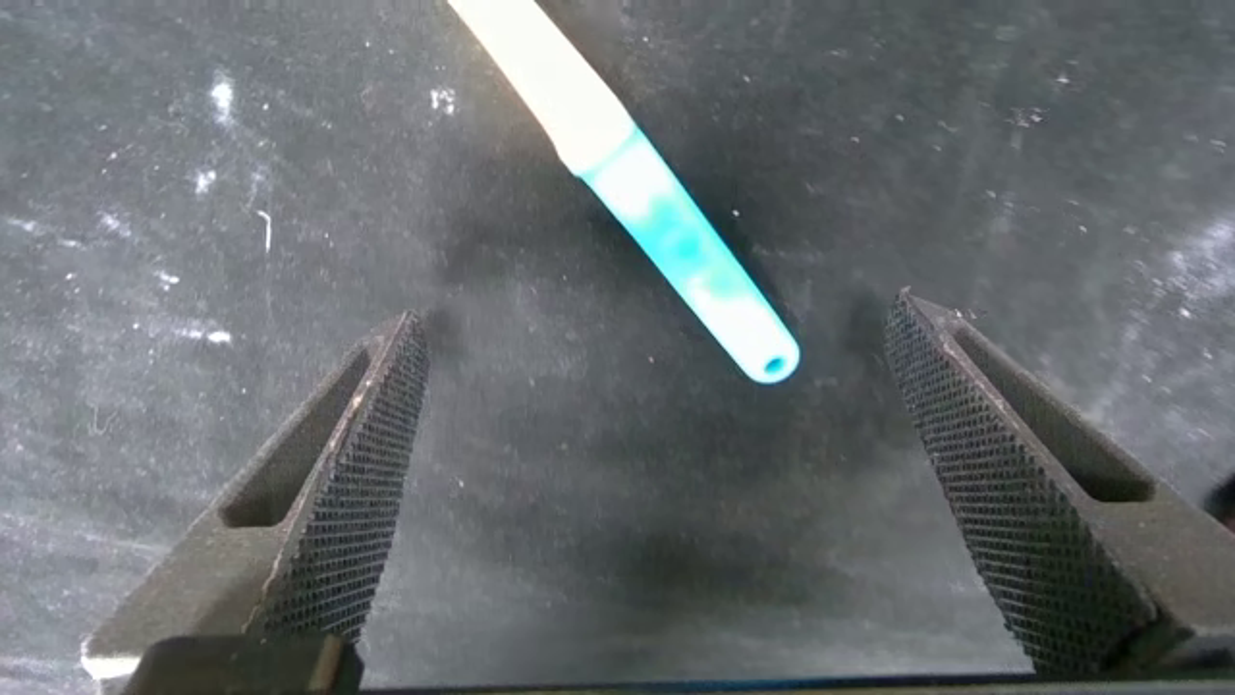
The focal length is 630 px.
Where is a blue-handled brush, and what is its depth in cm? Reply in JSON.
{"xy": [606, 151], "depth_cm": 11.9}
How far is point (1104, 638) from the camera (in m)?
0.07
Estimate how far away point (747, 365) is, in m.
0.14
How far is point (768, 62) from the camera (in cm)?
11.7
